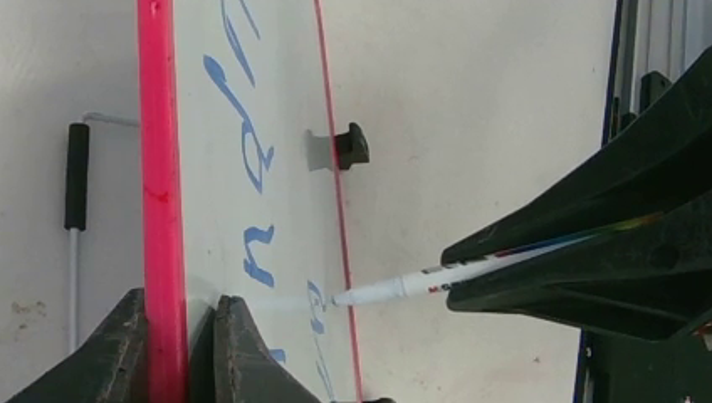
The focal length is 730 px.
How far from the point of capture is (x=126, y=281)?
338mm

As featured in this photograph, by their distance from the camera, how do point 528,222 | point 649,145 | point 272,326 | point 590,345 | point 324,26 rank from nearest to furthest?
point 272,326 < point 649,145 < point 528,222 < point 324,26 < point 590,345

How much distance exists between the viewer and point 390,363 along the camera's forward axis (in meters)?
0.424

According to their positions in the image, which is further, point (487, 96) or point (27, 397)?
point (487, 96)

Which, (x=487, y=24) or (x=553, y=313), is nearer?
(x=553, y=313)

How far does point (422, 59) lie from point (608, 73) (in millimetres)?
216

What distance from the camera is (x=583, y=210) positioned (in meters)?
0.267

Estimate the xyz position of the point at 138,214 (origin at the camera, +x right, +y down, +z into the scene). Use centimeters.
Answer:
(-10.9, 0.6, 35.2)

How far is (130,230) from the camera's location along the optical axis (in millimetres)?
346

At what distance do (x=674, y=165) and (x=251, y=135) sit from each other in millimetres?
134

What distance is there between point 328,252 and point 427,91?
20.3cm

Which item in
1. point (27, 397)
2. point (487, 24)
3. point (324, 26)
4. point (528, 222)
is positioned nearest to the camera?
point (27, 397)

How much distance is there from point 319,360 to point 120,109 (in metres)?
0.178

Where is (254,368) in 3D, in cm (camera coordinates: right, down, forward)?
(-1.4, 2.3, 10.0)

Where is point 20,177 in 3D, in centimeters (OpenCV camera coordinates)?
(-15.7, -1.2, 32.1)

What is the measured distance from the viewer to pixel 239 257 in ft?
0.551

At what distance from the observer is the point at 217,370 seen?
101 mm

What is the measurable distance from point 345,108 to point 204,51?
0.305 metres

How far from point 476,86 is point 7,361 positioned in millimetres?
376

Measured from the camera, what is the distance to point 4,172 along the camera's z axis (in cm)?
31.7

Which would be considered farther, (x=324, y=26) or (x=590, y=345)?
(x=590, y=345)

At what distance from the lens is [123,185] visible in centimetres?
35.1

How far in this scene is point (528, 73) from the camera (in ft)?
1.939
